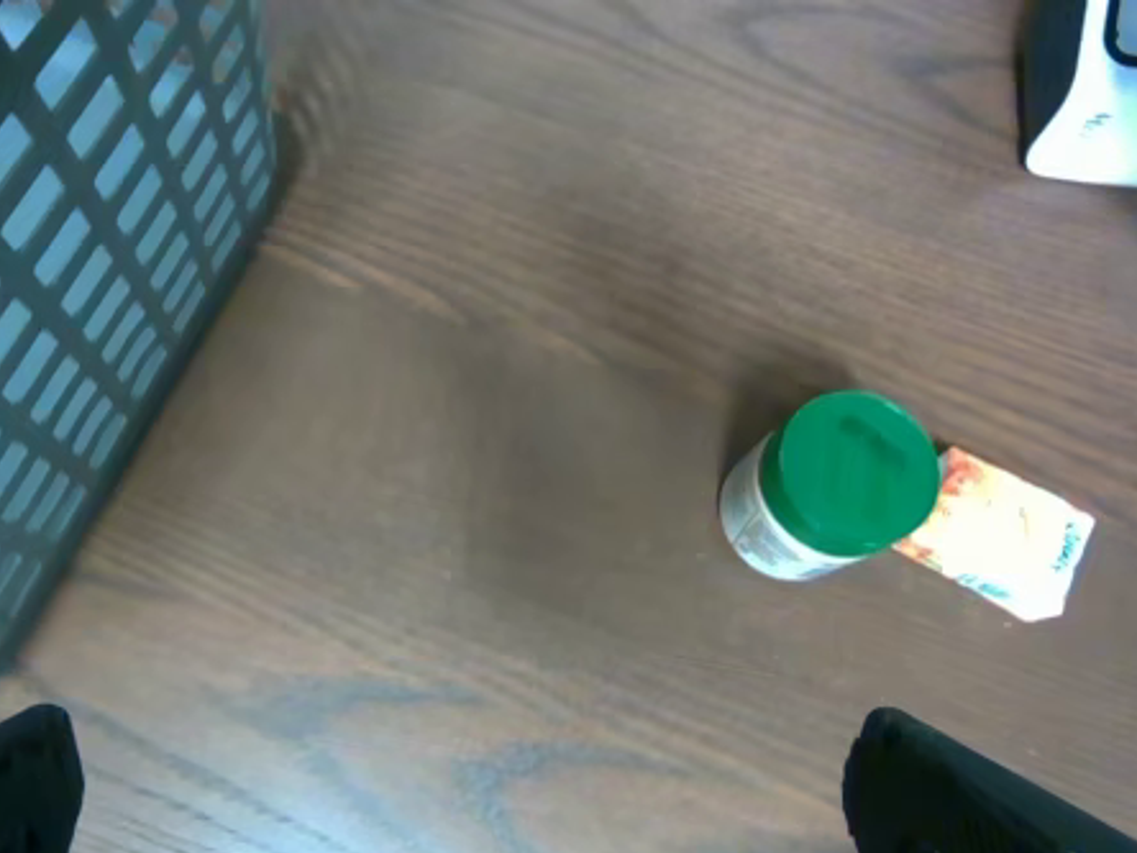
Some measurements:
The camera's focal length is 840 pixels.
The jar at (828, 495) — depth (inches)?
13.0 in, roughly.
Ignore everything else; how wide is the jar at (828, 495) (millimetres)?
About 60 mm.
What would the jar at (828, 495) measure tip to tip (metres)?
It's 0.095 m long.
